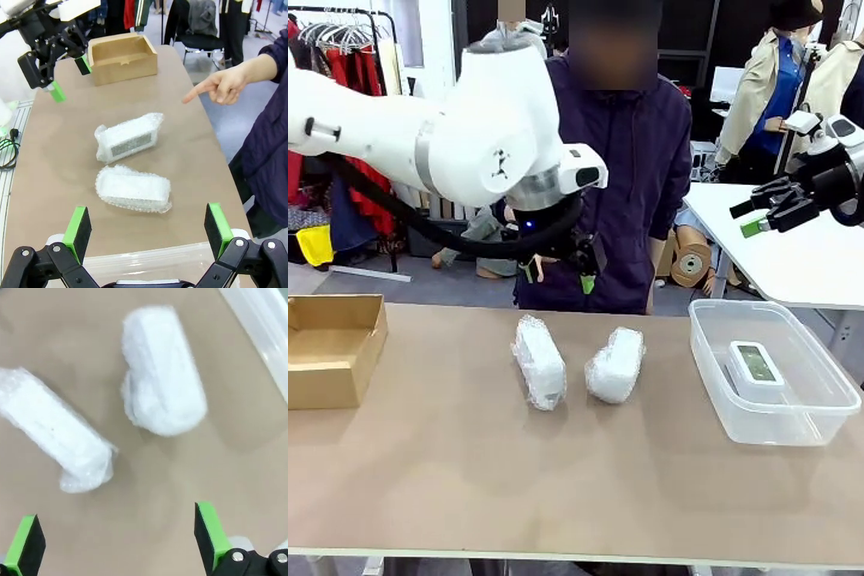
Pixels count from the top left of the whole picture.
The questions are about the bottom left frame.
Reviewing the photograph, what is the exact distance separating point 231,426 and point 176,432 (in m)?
0.13

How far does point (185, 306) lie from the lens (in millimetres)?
399

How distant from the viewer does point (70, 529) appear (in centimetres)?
37.8

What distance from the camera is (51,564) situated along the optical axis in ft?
1.23

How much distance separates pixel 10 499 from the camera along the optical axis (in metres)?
0.37

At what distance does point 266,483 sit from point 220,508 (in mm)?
88

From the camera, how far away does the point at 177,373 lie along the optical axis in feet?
1.03

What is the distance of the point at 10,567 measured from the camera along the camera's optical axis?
9.3cm

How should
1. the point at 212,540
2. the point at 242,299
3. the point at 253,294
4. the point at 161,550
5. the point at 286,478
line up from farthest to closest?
the point at 286,478 > the point at 161,550 > the point at 242,299 > the point at 253,294 > the point at 212,540

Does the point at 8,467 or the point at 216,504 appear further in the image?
the point at 216,504

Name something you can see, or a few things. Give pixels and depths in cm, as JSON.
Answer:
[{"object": "unwrapped clock", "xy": [285, 289], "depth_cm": 37.4}]

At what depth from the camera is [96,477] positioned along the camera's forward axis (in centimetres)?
30.5

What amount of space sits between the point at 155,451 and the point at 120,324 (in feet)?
0.62

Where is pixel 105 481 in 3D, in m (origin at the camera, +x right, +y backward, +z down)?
(-0.052, -0.382, 0.069)

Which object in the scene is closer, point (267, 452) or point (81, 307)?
point (81, 307)

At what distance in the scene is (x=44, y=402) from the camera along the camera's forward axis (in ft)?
0.98

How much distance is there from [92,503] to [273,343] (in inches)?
13.34

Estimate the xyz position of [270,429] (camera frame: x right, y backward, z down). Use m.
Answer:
(0.204, -0.419, -0.004)
